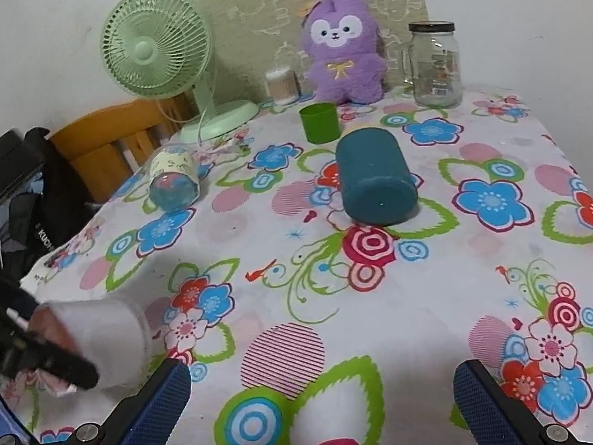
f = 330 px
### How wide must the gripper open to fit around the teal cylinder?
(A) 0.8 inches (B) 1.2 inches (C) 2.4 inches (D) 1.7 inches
C

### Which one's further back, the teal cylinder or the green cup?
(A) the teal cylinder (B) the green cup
B

